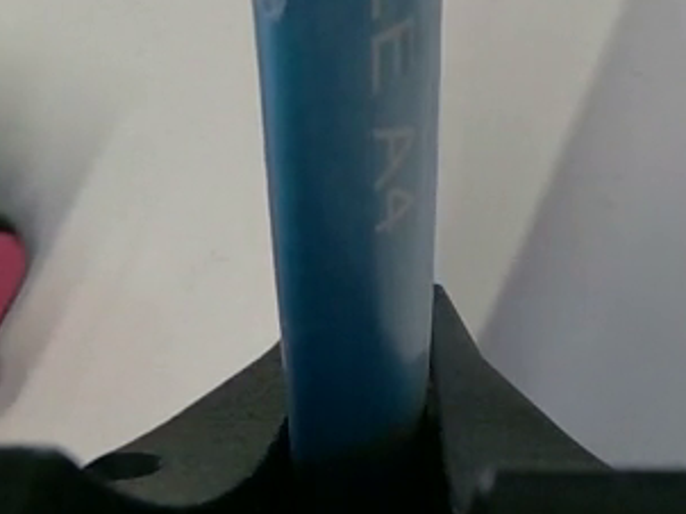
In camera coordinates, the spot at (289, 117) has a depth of 7.6 centimeters.
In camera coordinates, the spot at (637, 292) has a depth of 43.1 centimeters.
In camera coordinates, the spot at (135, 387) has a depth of 49.4 centimeters.
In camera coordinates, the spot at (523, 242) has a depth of 45.4 centimeters.
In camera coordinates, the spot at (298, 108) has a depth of 7.5 centimeters.
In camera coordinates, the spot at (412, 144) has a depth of 8.1 centimeters.
